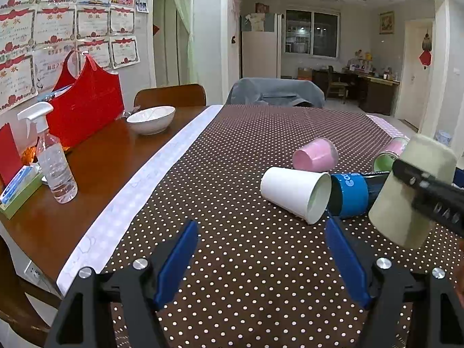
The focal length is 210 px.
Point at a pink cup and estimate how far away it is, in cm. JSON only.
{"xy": [315, 155], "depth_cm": 35.7}
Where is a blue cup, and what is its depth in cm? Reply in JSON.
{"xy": [352, 195], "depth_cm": 25.8}
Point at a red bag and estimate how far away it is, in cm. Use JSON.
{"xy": [86, 103], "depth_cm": 56.5}
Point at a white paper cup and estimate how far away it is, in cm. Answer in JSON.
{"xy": [294, 193], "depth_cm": 26.4}
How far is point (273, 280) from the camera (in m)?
0.20
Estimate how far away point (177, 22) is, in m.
1.80
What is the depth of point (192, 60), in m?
2.03
